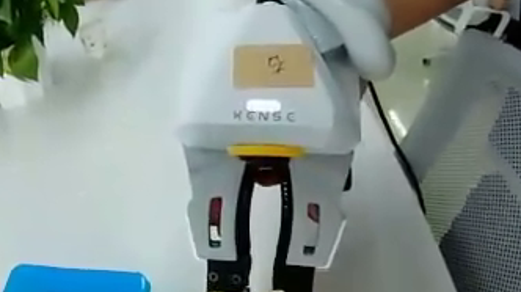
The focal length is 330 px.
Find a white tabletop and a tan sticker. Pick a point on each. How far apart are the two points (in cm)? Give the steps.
White tabletop: at (104, 168), depth ≈ 37.6 cm
Tan sticker: at (272, 65), depth ≈ 10.2 cm
Gap across the image ≈ 18.6 cm
Depth gap = 37.6 - 10.2 = 27.4 cm
Total distance = √(gap across the image² + depth gap²) = √(18.6² + 27.4²) = 33.1 cm
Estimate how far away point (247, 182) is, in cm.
17.1
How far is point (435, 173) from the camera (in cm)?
31.3
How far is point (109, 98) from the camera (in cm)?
52.3
